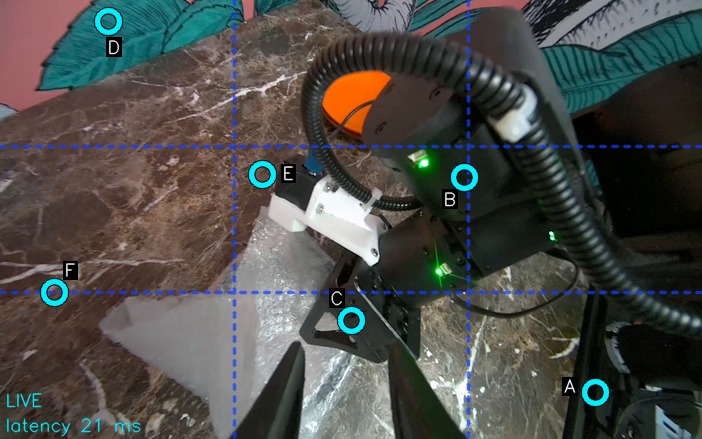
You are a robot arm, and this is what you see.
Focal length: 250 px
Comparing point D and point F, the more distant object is point D.
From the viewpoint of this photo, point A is 282 mm away.
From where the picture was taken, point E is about 334 mm away.
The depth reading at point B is 99 mm.
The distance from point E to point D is 308 mm.
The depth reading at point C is 162 mm.
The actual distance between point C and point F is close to 291 mm.
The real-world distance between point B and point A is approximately 364 mm.
